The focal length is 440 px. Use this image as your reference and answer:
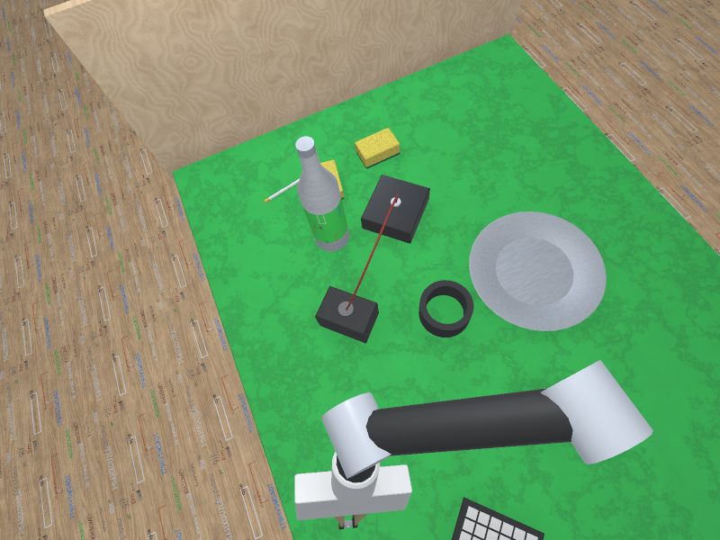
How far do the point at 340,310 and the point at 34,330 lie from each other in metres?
1.590

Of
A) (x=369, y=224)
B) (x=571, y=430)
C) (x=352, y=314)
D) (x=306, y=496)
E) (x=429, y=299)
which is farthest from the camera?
(x=369, y=224)

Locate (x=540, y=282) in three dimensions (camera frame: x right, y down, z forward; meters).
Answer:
(0.361, 0.024, 0.872)

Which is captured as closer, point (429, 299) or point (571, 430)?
point (571, 430)

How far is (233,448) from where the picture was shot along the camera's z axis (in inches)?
59.00

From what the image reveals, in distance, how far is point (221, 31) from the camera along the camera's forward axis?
84.5cm

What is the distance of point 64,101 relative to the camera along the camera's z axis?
230.1 cm

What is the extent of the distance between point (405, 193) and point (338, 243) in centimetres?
18.0

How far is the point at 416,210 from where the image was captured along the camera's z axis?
0.919m

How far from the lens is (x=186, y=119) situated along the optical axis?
0.973m

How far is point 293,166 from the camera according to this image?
105.2 cm

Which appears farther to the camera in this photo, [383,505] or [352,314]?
[352,314]

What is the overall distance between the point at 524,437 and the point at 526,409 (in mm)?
24

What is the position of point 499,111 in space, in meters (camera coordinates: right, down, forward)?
(0.342, -0.390, 1.069)

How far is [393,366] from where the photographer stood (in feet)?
2.725

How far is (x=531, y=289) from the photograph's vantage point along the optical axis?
34.13 inches

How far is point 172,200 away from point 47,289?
62.7 centimetres

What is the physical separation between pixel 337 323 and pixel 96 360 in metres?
1.324

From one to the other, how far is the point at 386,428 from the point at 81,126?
2.466m

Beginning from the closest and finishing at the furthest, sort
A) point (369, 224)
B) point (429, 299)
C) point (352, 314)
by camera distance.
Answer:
point (352, 314) < point (429, 299) < point (369, 224)

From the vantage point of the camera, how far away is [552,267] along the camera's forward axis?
882 mm

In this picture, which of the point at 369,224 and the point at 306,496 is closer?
the point at 306,496

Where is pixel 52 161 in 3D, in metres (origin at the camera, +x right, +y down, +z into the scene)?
(-1.503, -0.530, 2.128)
